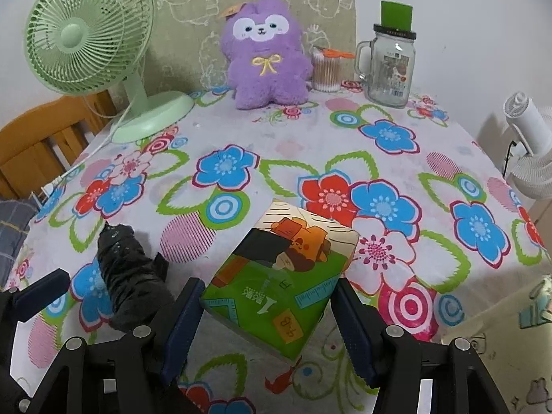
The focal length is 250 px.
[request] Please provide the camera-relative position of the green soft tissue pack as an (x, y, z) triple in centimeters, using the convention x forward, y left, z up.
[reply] (10.8, -0.6, -2.6)
